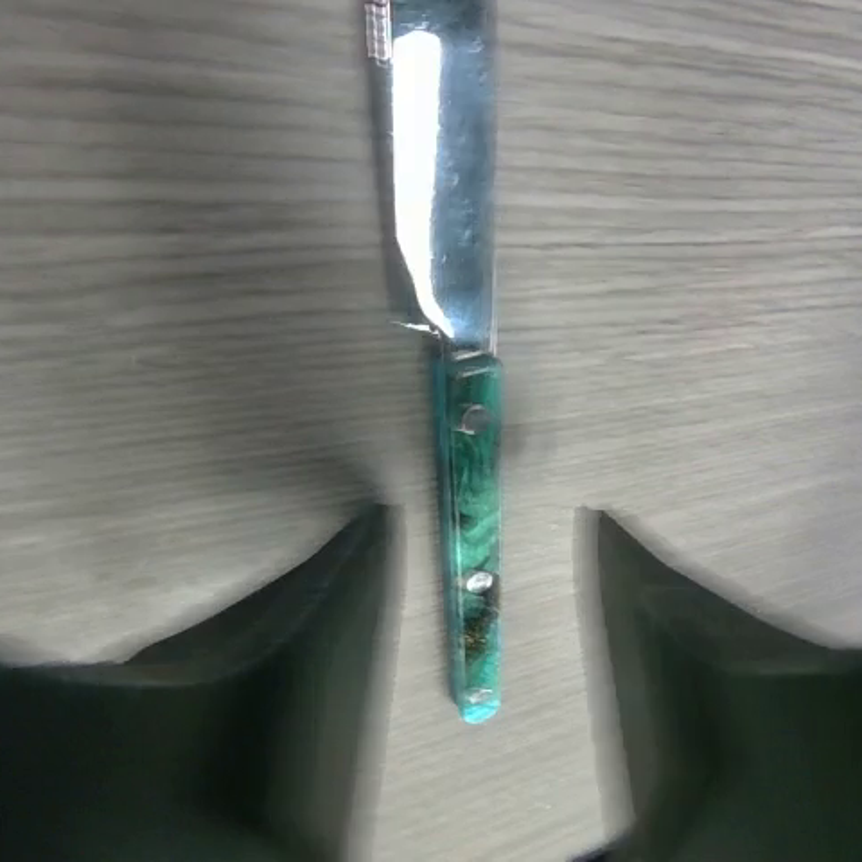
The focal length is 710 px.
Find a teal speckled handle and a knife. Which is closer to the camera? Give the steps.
Teal speckled handle: pixel (467, 381), depth ≈ 13.4 cm
Knife: pixel (431, 45), depth ≈ 10.5 cm
Depths: 10.5 < 13.4
Closer: knife
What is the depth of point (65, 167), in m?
0.09
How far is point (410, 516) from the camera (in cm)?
15.6
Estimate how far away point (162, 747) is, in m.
0.05
